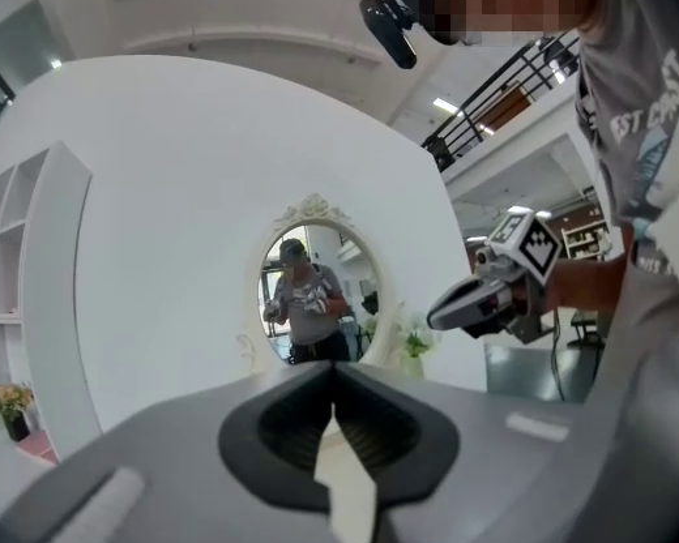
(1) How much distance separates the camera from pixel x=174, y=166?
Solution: 57.3 centimetres
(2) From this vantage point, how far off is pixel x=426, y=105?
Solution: 408.6 centimetres
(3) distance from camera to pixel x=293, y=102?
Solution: 81.4 centimetres
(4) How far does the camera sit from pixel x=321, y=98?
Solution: 90.6 centimetres
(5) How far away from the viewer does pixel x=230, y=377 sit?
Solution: 53.2 centimetres
